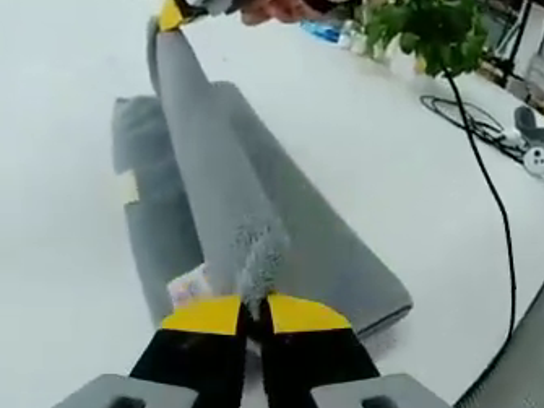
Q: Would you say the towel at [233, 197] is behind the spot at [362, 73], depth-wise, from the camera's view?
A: No
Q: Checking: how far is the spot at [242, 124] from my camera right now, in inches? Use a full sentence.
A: The camera is separated from the spot at [242, 124] by 15.1in.
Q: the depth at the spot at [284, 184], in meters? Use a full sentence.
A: The depth of the spot at [284, 184] is 0.320m.
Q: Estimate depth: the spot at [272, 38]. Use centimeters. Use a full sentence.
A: The depth of the spot at [272, 38] is 82.1cm.
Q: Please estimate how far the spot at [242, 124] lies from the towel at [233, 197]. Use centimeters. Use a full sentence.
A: The real-world distance between the spot at [242, 124] and the towel at [233, 197] is approximately 25.3cm.
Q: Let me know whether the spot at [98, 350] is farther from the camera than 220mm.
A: No
